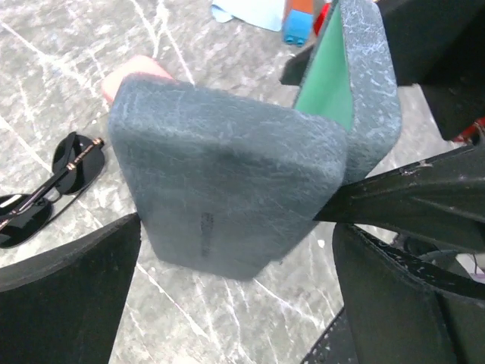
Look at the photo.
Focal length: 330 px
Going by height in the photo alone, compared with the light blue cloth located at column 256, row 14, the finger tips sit lower.
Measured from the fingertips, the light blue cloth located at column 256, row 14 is 0.405 meters away.
